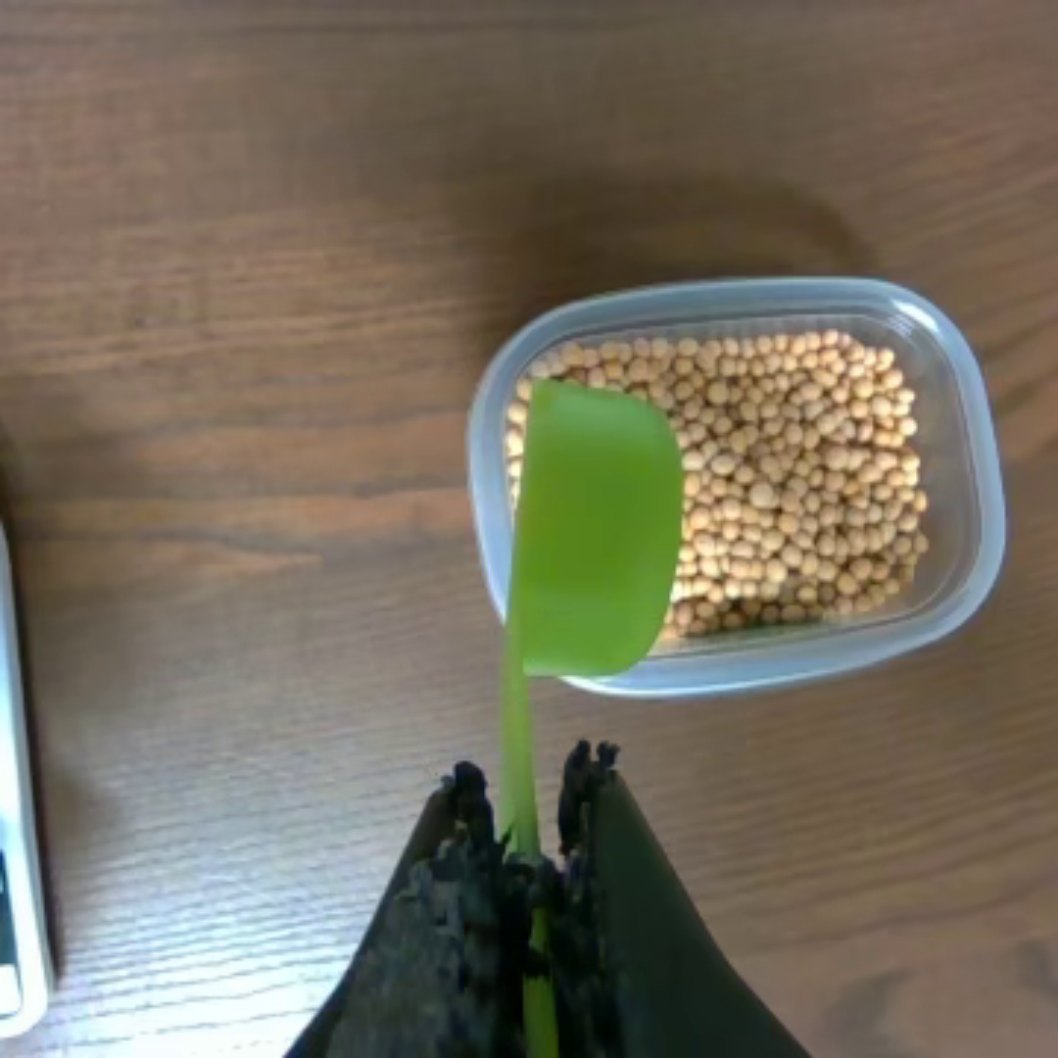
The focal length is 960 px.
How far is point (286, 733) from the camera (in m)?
0.329
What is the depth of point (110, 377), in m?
0.332
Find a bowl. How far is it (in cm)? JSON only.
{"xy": [750, 659], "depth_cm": 27.8}
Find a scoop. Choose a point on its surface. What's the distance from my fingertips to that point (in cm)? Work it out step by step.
Where the fingertips would meet: at (500, 874), depth ≈ 9.5 cm
Scoop: at (601, 501), depth ≈ 12.2 cm
Ahead = object depth - fingertip depth = 12.2 - 9.5 = 2.7 cm
Right of the fingertips ≈ 1.3 cm
Down from the fingertips ≈ -3.8 cm
Straight-line distance = √(ahead² + right² + down²) = √(2.7² + 1.3² + (-3.8)²) = 4.8 cm
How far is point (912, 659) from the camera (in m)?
0.361
